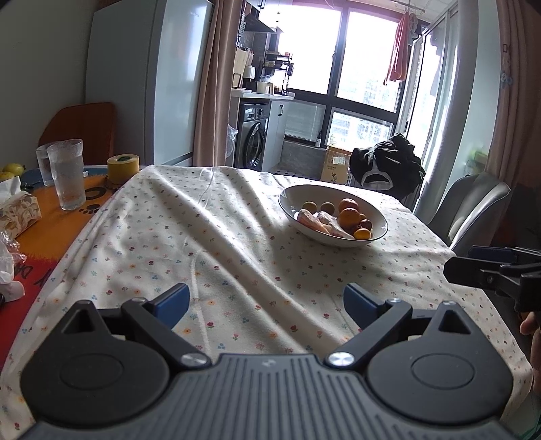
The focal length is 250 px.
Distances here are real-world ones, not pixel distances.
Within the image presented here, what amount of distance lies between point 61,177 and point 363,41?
3.021 m

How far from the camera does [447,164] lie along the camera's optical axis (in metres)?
1.141

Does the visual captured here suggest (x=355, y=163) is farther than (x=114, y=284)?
Yes

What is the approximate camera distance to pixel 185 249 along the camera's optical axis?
34.2 cm

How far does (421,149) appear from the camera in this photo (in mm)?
1517

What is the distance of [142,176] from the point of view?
508 millimetres

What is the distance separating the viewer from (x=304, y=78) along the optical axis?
2612 mm

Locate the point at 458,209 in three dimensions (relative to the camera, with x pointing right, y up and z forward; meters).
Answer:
(1.037, 0.087, 1.071)

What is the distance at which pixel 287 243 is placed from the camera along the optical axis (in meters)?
0.389

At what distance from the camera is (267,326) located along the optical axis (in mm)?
250

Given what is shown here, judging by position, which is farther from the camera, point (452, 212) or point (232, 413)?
point (452, 212)

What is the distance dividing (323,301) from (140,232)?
28.4 centimetres

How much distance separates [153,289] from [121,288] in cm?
4.1

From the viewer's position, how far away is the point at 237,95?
5.127 feet

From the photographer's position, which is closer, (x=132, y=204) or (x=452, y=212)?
(x=132, y=204)

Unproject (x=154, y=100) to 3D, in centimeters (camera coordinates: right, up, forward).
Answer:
(-46.5, 51.8, 87.3)

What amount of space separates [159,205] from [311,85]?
2.824m

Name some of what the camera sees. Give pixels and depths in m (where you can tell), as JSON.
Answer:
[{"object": "flowered tablecloth", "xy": [203, 237], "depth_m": 0.370}, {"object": "yellow tape roll", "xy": [123, 168], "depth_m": 0.493}, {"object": "grey chair", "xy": [473, 206]}, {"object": "black garment", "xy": [387, 169], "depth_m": 1.250}, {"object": "white bowl", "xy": [298, 198], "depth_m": 0.497}]
